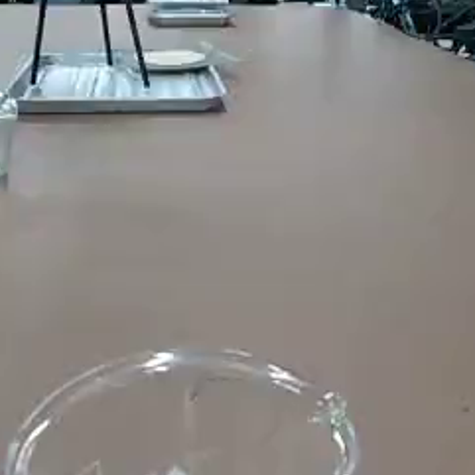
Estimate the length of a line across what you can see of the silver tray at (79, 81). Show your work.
Actual size ≈ 20.0 cm
Edges: (12, 83), (221, 80)
Size in pixels = √((221 − 12)² + (83 − 80)²) = 209 px
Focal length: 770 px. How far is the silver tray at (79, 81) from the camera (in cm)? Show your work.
Depth = focal length × actual size / size in pixels = 770 × 20.0 / 209 = 73.7 cm
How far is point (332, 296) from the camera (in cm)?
34.7
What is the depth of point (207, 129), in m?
0.631
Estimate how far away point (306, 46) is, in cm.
109.8
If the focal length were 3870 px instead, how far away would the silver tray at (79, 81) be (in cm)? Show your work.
Depth = focal length × actual size / size in pixels = 3870 × 20.0 / 209 = 370.3 cm
